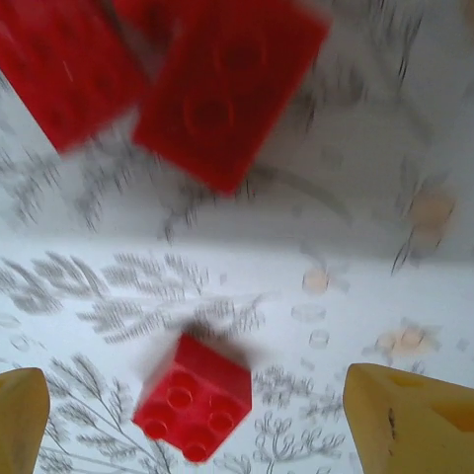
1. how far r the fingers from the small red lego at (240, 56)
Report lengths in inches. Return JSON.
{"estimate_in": 3.2}
